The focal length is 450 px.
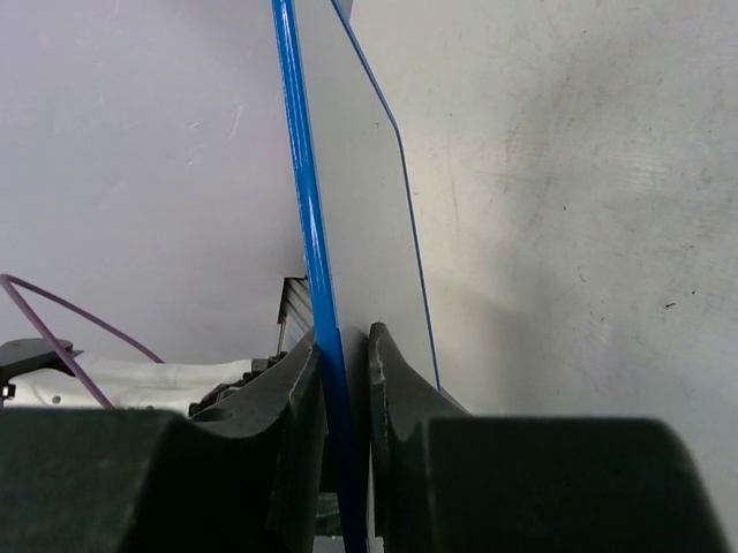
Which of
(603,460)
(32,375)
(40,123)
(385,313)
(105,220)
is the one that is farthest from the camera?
(105,220)

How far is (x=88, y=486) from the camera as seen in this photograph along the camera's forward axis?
0.032 meters

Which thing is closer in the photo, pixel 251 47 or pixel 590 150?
pixel 590 150

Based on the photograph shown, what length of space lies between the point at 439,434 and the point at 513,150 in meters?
0.401

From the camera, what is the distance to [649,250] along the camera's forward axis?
0.935ft

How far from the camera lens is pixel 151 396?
42.4 centimetres

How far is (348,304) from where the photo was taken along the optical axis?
128 millimetres

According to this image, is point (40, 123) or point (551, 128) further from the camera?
point (40, 123)

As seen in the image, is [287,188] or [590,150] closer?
[590,150]

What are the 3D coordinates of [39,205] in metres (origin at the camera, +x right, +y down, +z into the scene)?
(-0.490, -0.116, 0.664)

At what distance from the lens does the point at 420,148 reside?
0.523m

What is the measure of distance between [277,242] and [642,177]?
65.2cm

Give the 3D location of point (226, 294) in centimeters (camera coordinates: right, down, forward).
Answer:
(-26.3, 2.0, 83.2)

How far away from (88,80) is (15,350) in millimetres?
412

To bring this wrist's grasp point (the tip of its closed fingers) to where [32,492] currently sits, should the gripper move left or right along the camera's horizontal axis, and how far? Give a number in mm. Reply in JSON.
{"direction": "left", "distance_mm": 17}

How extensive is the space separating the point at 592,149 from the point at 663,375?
6.45 inches

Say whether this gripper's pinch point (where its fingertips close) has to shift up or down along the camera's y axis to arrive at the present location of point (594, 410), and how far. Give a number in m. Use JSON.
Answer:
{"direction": "down", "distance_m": 0.072}

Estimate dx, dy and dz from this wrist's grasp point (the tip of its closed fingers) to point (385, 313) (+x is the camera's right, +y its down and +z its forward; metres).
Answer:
(0.013, -0.005, 0.028)

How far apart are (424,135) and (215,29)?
1.346ft

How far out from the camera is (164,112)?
2.280 feet

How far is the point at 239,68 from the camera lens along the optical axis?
28.30 inches

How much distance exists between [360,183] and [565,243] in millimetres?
227

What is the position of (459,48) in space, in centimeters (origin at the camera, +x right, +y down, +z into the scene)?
(9.5, -24.6, 47.1)

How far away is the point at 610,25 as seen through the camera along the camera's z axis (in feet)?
1.049

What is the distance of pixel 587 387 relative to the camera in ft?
1.038

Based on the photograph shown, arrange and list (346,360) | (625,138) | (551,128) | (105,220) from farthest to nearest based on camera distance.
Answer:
(105,220), (551,128), (625,138), (346,360)

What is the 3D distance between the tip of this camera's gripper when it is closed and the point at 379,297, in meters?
0.029
